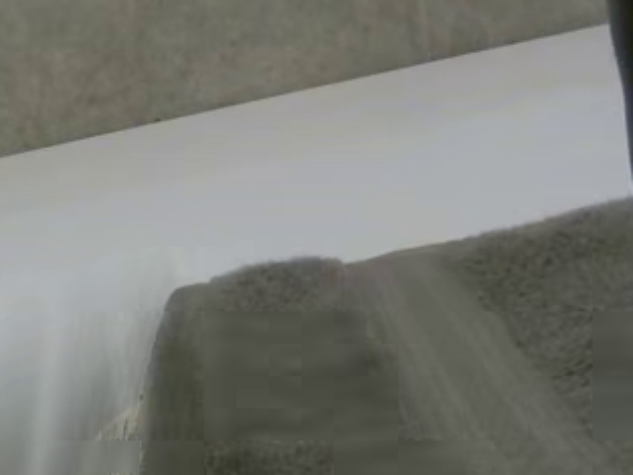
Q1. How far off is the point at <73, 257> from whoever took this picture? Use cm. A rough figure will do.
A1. 41

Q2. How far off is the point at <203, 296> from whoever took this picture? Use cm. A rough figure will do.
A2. 35

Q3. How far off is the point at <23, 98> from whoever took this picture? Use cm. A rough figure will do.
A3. 59

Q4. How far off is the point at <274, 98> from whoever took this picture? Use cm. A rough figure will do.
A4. 64

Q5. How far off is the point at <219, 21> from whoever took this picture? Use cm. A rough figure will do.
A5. 61

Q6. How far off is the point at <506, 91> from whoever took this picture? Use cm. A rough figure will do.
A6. 55

